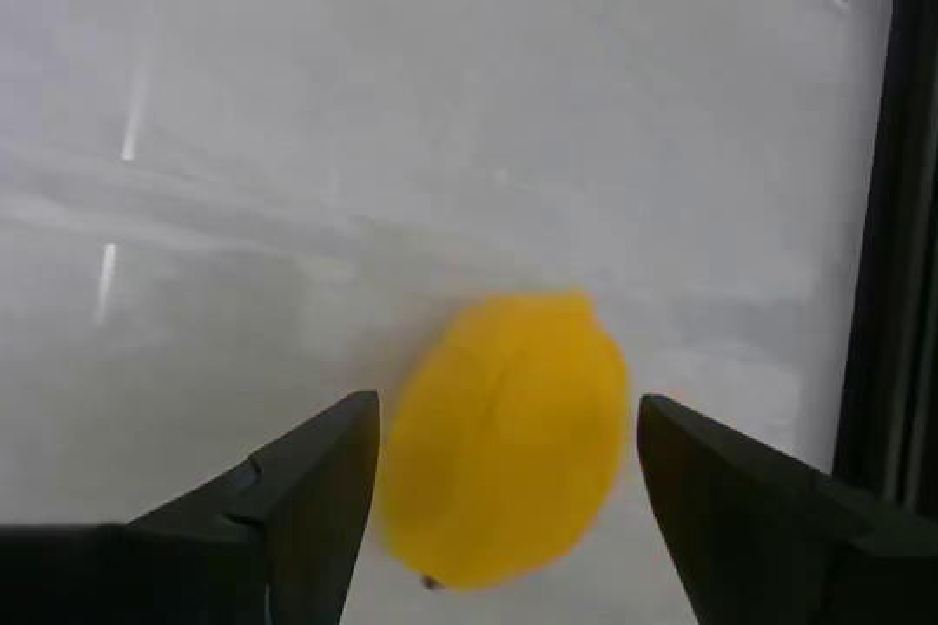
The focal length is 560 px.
**If this photo is mirrored horizontally, which side of the loose yellow-orange oval fruit at (509, 441) will the black frame rail at (930, 261) be on, right or left?**
Left.

**Sliding a ruler held flat across the picture from its bottom edge upward, which of the loose yellow-orange oval fruit at (509, 441) or the black frame rail at (930, 261) does the ruler reach first?**
The loose yellow-orange oval fruit.

**Tapping the black frame rail at (930, 261) on its left edge sends it which way, toward the centre or away from the centre of the image?**
Away from the centre.

**If the camera's near clipping plane were pushed steadily outward, which of the black frame rail at (930, 261) or the loose yellow-orange oval fruit at (509, 441) would get clipped first?**
The loose yellow-orange oval fruit.

